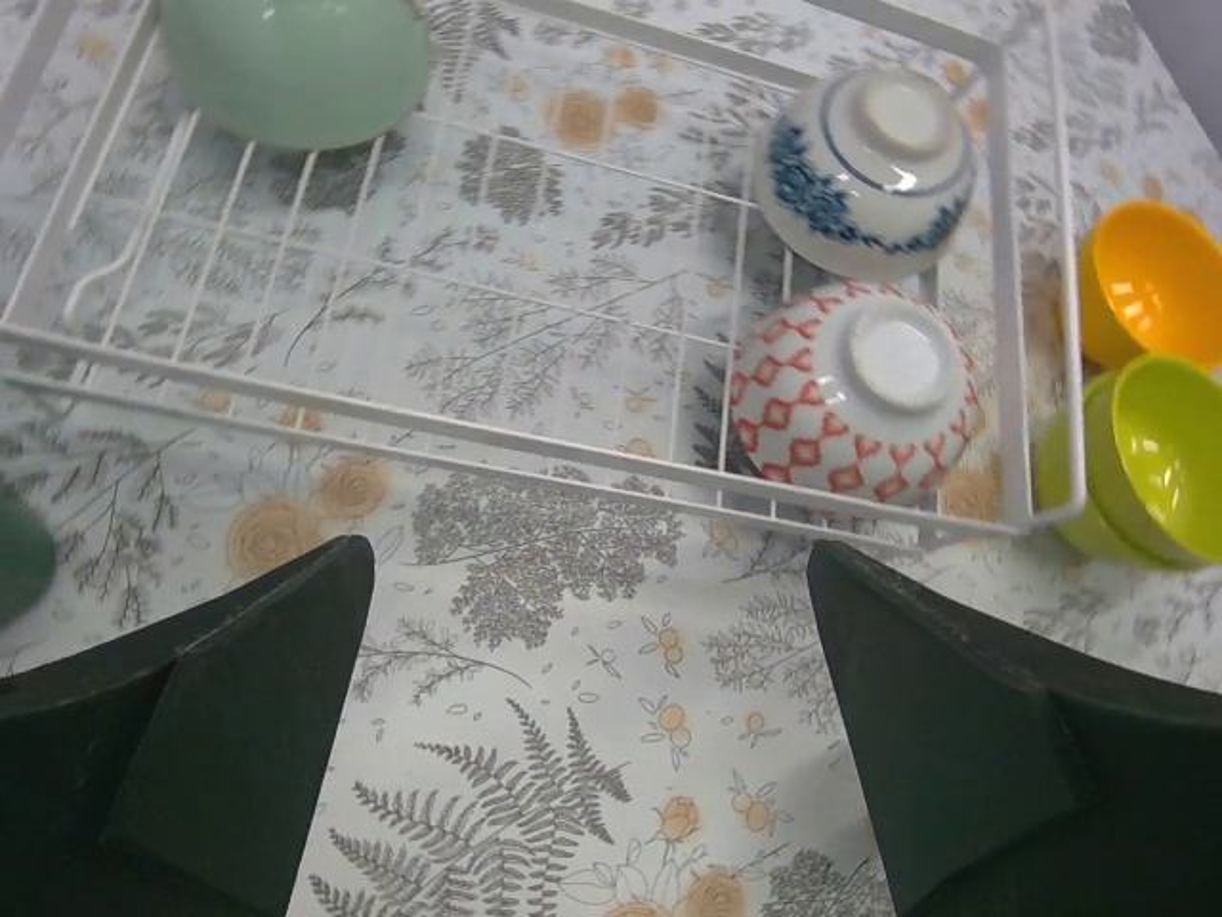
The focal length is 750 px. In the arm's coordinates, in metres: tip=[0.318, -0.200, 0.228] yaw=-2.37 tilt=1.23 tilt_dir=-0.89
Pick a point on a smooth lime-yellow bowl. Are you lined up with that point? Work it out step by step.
Smooth lime-yellow bowl: at (1152, 415)
Spot straight below the gripper: (475, 654)
Gap right in the image: about 0.365 m
Gap up in the image: about 0.136 m
Image right, in the arm's axes = (cos(yaw), sin(yaw)) = (cos(-2.37), sin(-2.37)) = (-0.717, -0.697)
Image up, in the arm's axes = (-sin(yaw), cos(yaw)) = (0.697, -0.717)
Move = gap right * image right + gap up * image up = 0.365 * (-0.717, -0.697) + 0.136 * (0.697, -0.717) = (-0.167, -0.352) m
Target = tip + move = (0.318, -0.200) + (-0.167, -0.352) = (0.151, -0.552) m
Distance to move = sqrt((-0.167)^2 + (-0.352)^2) = 0.390 m
Lined up (within 0.02 m)? 0.390 >= 0.02, so no
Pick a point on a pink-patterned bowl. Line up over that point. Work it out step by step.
Pink-patterned bowl: at (854, 402)
Spot straight below the gripper: (475, 654)
Gap right in the image: about 0.139 m
Gap up in the image: about 0.096 m
Image right, in the arm's axes = (cos(yaw), sin(yaw)) = (cos(-2.37), sin(-2.37)) = (-0.717, -0.697)
Image up, in the arm's axes = (-sin(yaw), cos(yaw)) = (0.697, -0.717)
Move = gap right * image right + gap up * image up = 0.139 * (-0.717, -0.697) + 0.096 * (0.697, -0.717) = (-0.033, -0.166) m
Target = tip + move = (0.318, -0.200) + (-0.033, -0.166) = (0.285, -0.366) m
Distance to move = sqrt((-0.033)^2 + (-0.166)^2) = 0.169 m
Lined up before the move (within 0.02 m)? 0.169 >= 0.02, so no
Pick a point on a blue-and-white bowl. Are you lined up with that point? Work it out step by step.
Blue-and-white bowl: at (867, 161)
Spot straight below the gripper: (475, 654)
Gap right in the image: about 0.159 m
Gap up in the image: about 0.219 m
Image right, in the arm's axes = (cos(yaw), sin(yaw)) = (cos(-2.37), sin(-2.37)) = (-0.717, -0.697)
Image up, in the arm's axes = (-sin(yaw), cos(yaw)) = (0.697, -0.717)
Move = gap right * image right + gap up * image up = 0.159 * (-0.717, -0.697) + 0.219 * (0.697, -0.717) = (0.039, -0.268) m
Target = tip + move = (0.318, -0.200) + (0.039, -0.268) = (0.357, -0.468) m
Distance to move = sqrt(0.039^2 + (-0.268)^2) = 0.271 m
Lined up (within 0.02 m)? 0.271 >= 0.02, so no
